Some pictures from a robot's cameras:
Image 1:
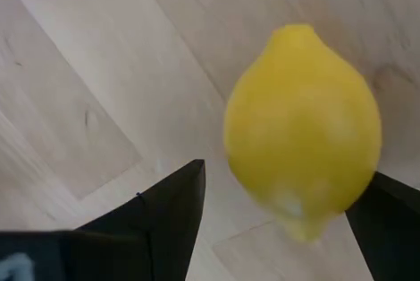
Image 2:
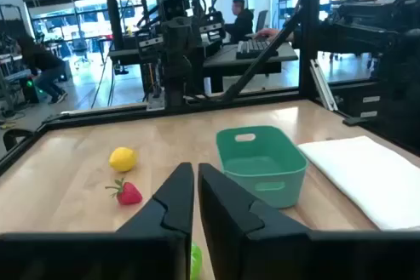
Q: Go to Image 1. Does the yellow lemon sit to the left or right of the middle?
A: Right
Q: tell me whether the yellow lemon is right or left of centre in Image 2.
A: Left
